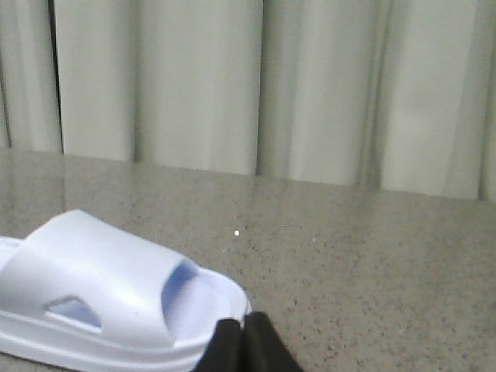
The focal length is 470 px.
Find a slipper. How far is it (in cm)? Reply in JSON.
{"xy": [86, 297], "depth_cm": 24.6}
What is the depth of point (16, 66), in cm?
61.1
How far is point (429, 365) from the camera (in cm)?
28.3
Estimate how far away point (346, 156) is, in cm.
61.4
